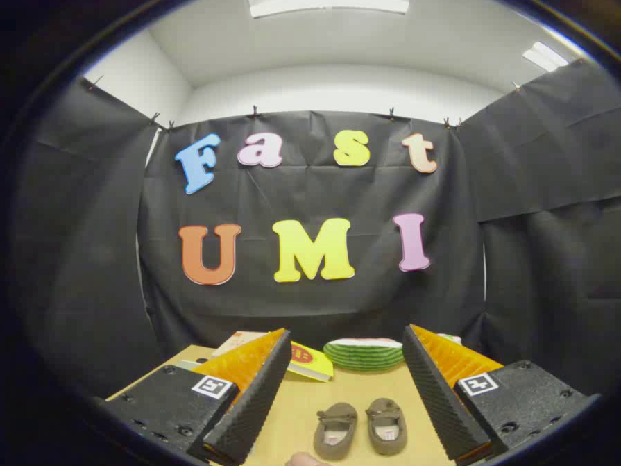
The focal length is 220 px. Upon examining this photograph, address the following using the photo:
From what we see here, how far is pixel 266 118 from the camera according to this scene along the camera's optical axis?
115.7 cm

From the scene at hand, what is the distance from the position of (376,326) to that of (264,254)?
24.17 inches

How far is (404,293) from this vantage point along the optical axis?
0.909 meters

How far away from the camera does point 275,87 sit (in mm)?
1267

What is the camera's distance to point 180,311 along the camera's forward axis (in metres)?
0.910

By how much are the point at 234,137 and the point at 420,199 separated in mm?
1092

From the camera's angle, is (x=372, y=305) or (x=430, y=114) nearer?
(x=372, y=305)

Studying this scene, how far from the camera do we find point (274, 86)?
1.270m

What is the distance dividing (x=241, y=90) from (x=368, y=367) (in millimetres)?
1992

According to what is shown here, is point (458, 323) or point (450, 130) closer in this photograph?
point (458, 323)

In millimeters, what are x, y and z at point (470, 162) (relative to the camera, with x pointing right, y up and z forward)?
(904, 491, 990)

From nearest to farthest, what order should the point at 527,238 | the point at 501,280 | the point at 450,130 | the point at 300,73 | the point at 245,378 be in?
the point at 245,378 < the point at 527,238 < the point at 501,280 < the point at 450,130 < the point at 300,73

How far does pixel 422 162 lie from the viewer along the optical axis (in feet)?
3.488

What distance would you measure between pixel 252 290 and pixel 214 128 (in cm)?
110.0

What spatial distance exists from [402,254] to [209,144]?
4.095ft

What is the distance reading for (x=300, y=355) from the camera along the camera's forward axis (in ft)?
2.175

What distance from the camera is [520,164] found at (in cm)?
61.9

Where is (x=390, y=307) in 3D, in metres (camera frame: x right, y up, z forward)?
(0.346, -0.381, 0.898)

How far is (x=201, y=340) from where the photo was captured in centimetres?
88.3

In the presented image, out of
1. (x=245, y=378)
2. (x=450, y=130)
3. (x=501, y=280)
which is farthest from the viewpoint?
(x=450, y=130)

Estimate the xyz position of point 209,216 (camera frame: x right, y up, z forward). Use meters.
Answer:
(-0.498, 0.095, 1.018)

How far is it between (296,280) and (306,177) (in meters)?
0.557

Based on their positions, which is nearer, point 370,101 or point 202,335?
point 202,335
